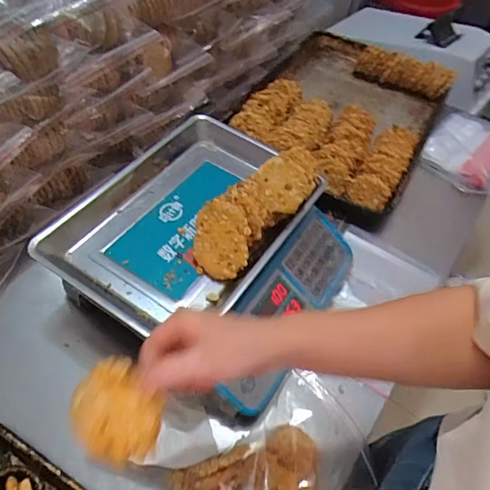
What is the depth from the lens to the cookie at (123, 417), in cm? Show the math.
Edges: (118, 356), (118, 465)
Actual size parallel to the image plane ≈ 9.0 cm
Apparent size = 465 - 356 = 109 px
Focal length ≈ 410 px
Depth = focal length · actual size / apparent size = 410 · 9.0 / 109 = 33.9 cm
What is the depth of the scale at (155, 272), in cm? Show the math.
Edges: (34, 236), (268, 403)
Actual size parallel to the image plane ≈ 44.1 cm
Apparent size = √((268 - 34)² + (403 - 236)²) = 287 px
Depth = focal length · actual size / apparent size = 410 · 44.1 / 287 = 63.0 cm
